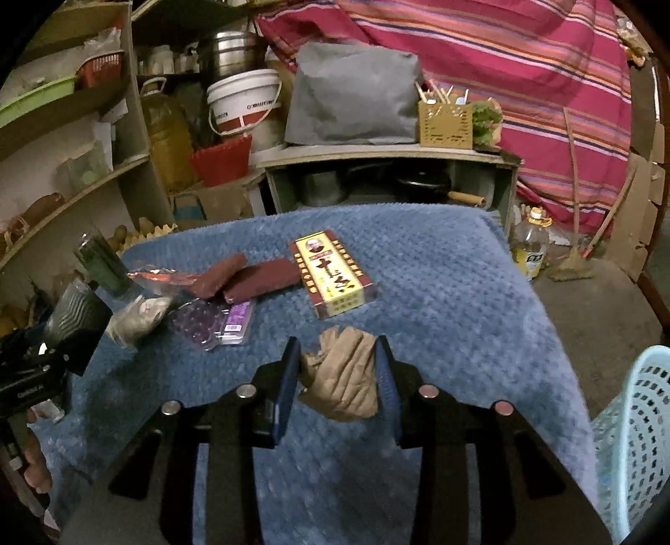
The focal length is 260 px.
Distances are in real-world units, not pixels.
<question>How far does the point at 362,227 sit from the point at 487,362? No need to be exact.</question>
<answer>24cm.</answer>
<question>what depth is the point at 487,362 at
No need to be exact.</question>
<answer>17cm.</answer>
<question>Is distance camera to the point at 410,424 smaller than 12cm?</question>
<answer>Yes.</answer>
